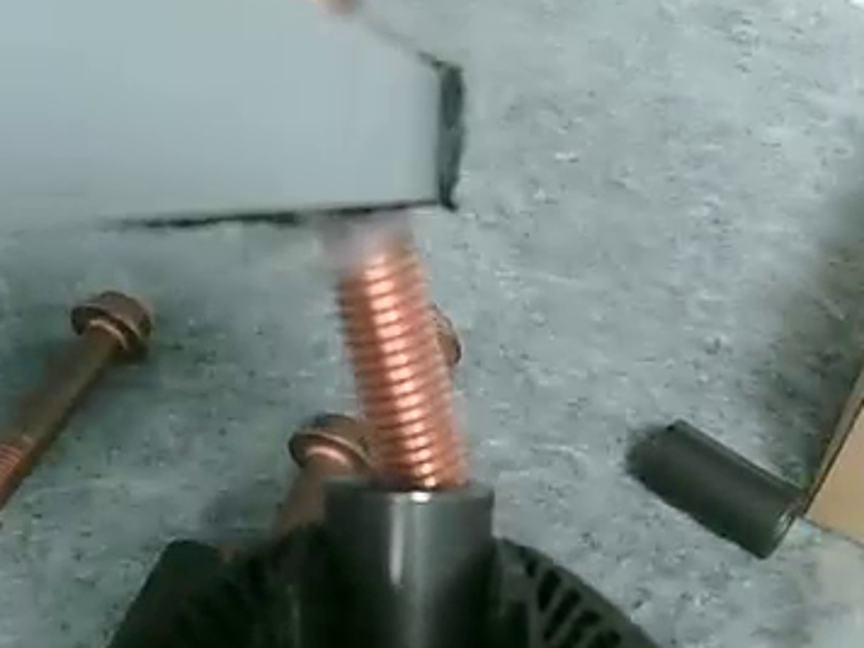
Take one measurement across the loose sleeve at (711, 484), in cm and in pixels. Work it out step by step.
True size ≈ 1.8 cm
Edges: (694, 517), (731, 449)
Apparent size = sqrt((731 - 694)^2 + (517 - 449)^2) = 77 px
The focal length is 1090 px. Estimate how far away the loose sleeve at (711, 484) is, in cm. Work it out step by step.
Depth = focal length * true size / apparent size = 1090 * 1.8 / 77 = 25.5 cm
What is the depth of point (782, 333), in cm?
30.4
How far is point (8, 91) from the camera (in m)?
0.069
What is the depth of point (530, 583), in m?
0.120
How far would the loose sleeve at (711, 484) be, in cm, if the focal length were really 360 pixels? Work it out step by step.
Depth = focal length * true size / apparent size = 360 * 1.8 / 77 = 8.4 cm
